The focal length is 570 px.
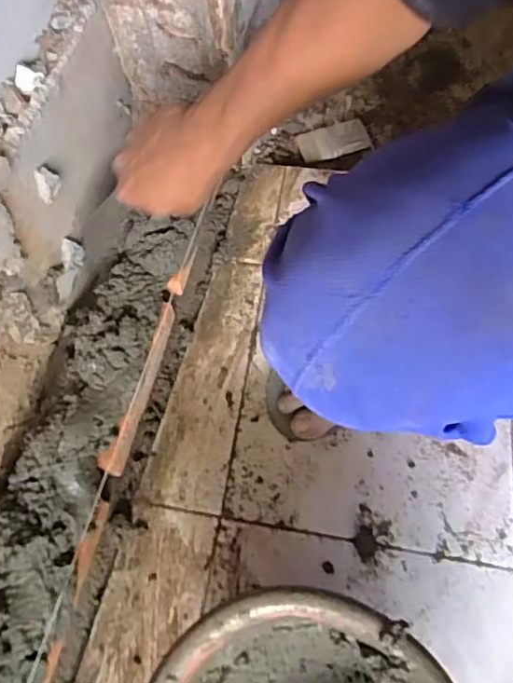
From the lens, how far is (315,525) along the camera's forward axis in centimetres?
63.8

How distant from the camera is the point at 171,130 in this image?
44.6cm

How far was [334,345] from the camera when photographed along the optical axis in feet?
0.834

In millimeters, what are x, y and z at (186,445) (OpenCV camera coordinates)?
(-78, 110, 672)

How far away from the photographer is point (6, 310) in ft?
1.771

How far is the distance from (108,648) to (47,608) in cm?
9.6

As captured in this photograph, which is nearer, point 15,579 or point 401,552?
point 15,579

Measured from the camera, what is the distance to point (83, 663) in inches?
24.06

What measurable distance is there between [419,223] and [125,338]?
0.426 metres

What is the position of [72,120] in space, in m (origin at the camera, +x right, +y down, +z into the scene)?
(-0.193, -0.233, 0.575)

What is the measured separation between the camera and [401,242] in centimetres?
23.7

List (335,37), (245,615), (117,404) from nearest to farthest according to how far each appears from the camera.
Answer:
(335,37) < (245,615) < (117,404)

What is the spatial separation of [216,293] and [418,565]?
1.220 feet

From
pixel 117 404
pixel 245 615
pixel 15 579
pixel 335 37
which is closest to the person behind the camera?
pixel 335 37

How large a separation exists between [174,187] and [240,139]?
0.248 feet

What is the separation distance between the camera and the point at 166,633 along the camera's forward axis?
2.004 feet

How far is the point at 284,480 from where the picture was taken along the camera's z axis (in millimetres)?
654

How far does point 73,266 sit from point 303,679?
44.6 cm

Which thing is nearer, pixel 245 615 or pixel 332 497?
pixel 245 615

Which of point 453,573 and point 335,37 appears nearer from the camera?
point 335,37

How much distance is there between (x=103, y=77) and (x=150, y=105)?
96 mm

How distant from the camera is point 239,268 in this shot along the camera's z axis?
0.740m

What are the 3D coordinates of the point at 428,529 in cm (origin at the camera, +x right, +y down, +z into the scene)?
(17.7, 18.7, 62.9)
